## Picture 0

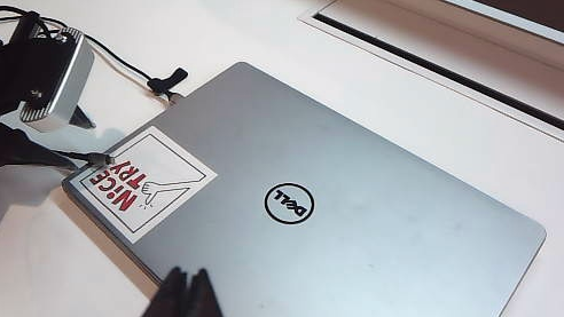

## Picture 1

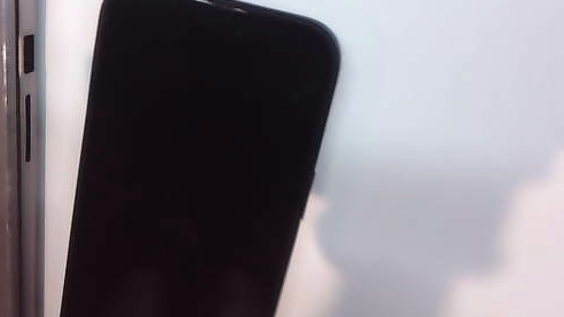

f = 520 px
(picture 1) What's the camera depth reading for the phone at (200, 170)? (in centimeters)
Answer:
18.0 centimetres.
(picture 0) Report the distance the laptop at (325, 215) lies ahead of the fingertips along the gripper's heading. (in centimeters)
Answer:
24.0 centimetres.
